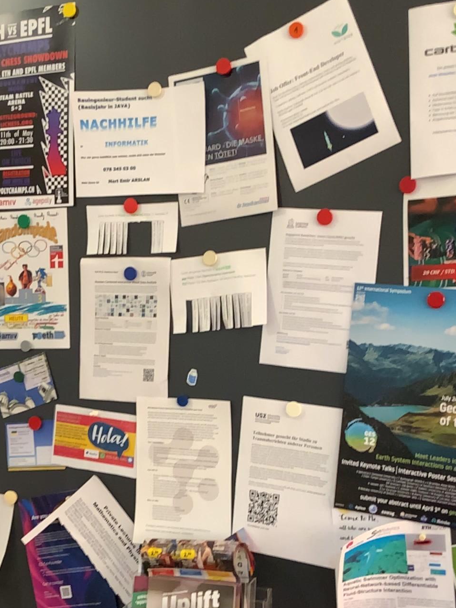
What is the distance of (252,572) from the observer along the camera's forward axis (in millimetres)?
1456

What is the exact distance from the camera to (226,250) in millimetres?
1486

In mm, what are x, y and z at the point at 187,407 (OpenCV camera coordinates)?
(-80, 206, 1515)

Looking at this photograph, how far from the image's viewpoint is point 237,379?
4.82 feet

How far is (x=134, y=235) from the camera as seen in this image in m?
1.57

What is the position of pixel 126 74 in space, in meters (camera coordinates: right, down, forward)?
(-0.21, -0.47, 1.59)

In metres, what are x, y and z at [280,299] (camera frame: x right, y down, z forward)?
(0.10, -0.01, 1.43)

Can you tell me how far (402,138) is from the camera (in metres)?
1.36

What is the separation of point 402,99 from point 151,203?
53cm

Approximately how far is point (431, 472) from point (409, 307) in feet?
0.96

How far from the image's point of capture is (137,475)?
5.11ft

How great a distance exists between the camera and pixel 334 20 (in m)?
1.41

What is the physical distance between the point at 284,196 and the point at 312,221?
7cm

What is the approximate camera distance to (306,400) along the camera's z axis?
1.42 m

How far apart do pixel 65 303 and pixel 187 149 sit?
0.42m

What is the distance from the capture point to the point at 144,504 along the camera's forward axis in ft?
5.08

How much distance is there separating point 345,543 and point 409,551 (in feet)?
0.38
